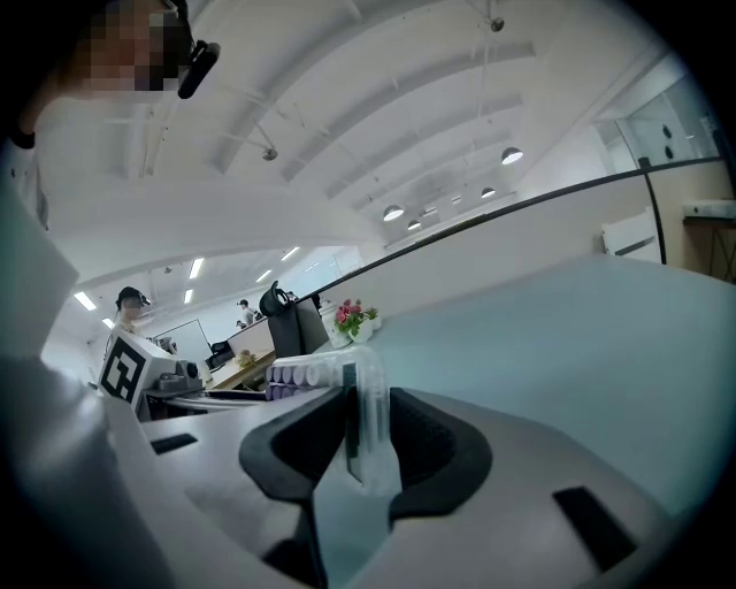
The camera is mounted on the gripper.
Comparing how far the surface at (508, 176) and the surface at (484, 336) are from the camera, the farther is the surface at (508, 176).
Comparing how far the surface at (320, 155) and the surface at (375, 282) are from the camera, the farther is the surface at (320, 155).
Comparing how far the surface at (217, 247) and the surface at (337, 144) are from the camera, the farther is the surface at (337, 144).
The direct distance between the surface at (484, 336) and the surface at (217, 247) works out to 3.0 m.
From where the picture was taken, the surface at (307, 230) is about 3.4 m away.
